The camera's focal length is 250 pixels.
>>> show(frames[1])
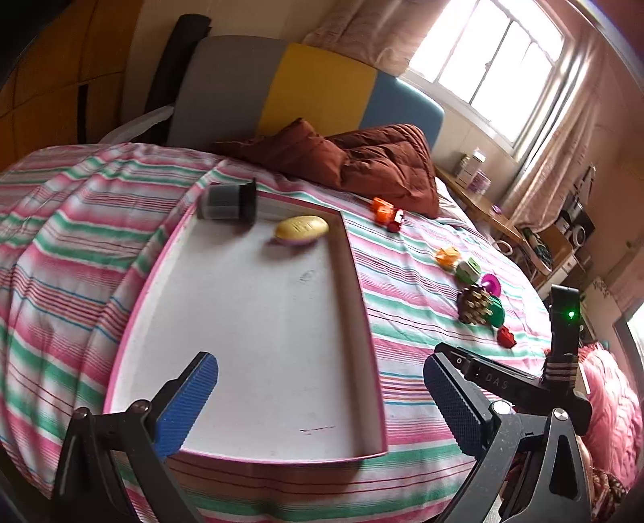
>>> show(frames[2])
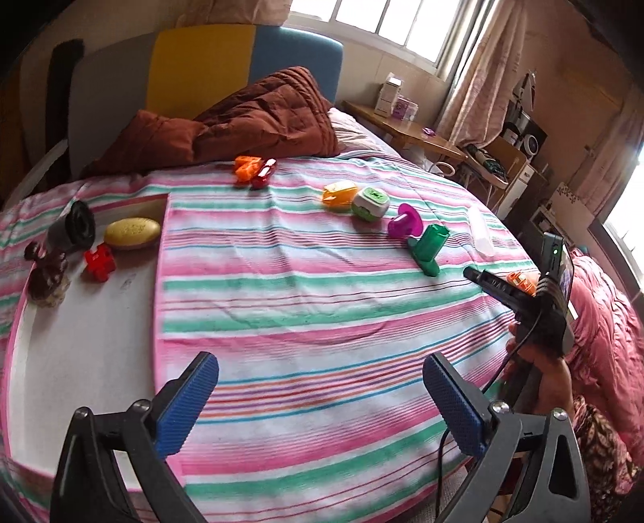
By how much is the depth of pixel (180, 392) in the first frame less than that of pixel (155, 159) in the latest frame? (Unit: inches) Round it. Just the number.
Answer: 9
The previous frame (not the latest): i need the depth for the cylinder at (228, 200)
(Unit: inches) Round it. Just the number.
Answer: 10
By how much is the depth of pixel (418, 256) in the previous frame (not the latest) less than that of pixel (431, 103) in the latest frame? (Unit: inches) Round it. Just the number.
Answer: 32
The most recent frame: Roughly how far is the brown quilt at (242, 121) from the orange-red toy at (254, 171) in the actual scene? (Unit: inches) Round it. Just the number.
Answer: 5
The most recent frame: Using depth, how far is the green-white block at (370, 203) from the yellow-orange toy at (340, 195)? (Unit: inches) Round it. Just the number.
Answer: 2
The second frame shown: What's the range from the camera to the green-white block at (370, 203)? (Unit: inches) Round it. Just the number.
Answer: 13
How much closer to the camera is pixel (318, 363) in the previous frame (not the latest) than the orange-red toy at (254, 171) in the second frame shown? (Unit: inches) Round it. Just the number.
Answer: 6
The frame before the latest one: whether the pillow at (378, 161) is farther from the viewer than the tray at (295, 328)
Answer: yes
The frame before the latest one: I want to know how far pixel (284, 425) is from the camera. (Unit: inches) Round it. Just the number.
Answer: 6
